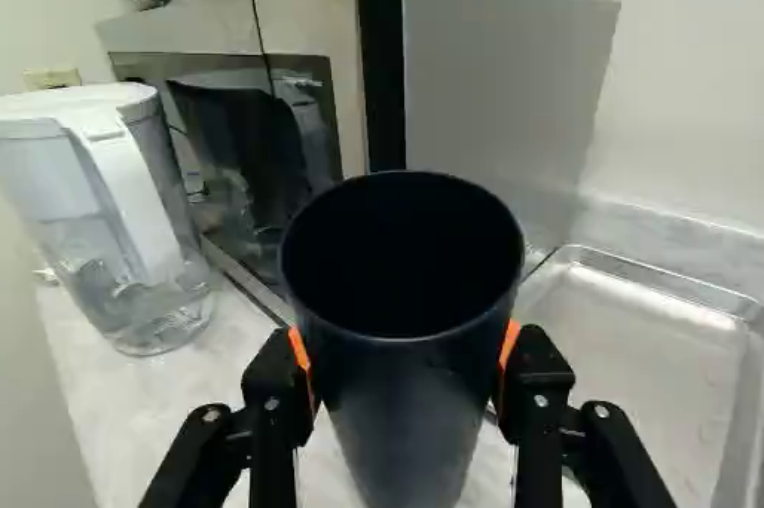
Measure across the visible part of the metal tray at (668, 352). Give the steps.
Real span ≈ 30.4 cm
Opposite edges: (571, 245), (762, 455)
Apparent span = √((762 − 571)² + (455 − 245)²) = 284 px
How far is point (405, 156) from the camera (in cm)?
20.2
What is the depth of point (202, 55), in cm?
26.7
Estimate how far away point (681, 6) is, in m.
0.385
